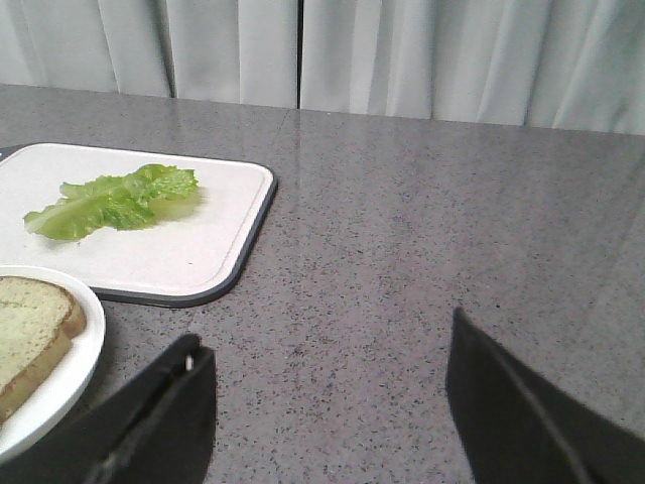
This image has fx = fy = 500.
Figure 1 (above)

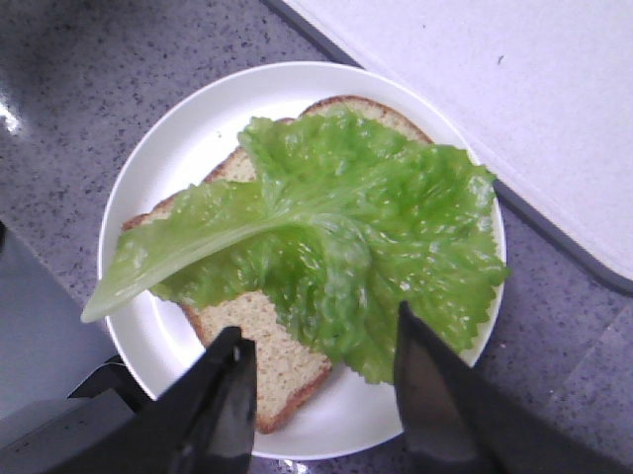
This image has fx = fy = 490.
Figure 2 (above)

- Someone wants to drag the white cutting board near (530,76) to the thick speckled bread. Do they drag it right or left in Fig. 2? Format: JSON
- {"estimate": "left"}
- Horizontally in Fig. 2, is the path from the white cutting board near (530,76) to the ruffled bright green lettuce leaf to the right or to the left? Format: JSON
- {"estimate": "left"}
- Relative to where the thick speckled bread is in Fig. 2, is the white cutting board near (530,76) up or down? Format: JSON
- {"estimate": "up"}
